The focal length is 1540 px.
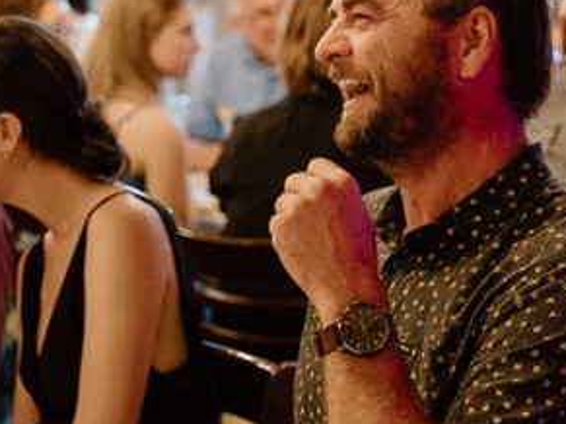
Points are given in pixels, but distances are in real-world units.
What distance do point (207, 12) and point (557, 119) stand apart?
6.63 metres

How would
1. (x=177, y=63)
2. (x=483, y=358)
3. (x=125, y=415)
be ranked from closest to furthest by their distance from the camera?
(x=483, y=358) < (x=125, y=415) < (x=177, y=63)

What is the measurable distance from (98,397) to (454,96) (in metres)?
0.91

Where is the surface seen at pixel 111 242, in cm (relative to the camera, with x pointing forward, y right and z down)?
(257, -29, 5)

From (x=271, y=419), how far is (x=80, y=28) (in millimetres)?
4242

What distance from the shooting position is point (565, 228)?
6.00 feet

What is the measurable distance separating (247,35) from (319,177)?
4729 mm

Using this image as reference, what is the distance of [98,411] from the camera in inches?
99.3

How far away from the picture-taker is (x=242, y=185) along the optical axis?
393 centimetres

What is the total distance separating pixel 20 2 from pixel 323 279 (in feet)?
11.8

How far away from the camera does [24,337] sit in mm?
2766

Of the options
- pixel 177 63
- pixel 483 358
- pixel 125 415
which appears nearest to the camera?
pixel 483 358

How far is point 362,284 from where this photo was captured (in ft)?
5.83

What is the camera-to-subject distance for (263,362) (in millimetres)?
2661

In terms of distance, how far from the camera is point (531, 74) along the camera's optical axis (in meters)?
1.96

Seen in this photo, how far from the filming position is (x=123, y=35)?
489cm

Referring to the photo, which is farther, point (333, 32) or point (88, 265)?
point (88, 265)

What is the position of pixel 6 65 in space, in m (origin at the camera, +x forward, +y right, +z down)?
(2.68, -0.48, -0.25)

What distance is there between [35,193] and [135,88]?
7.06ft

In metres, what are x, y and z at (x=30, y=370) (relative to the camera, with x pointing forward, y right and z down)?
(2.75, -0.45, 0.28)

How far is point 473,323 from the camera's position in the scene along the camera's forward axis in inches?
72.2

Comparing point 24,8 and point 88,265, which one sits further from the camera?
point 24,8
